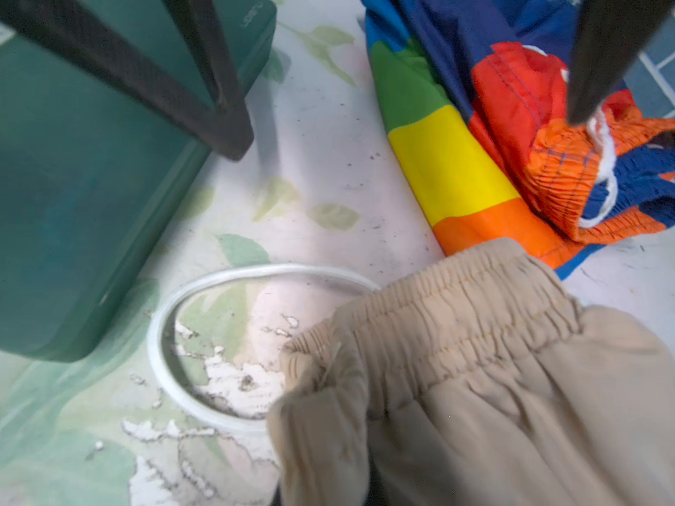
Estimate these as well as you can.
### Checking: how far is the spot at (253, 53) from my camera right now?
About 144 millimeters.

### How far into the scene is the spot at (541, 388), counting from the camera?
Estimated at 107 millimeters.

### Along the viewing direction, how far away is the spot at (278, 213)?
Around 141 millimeters.

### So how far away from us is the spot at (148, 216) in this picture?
The depth is 98 millimeters.

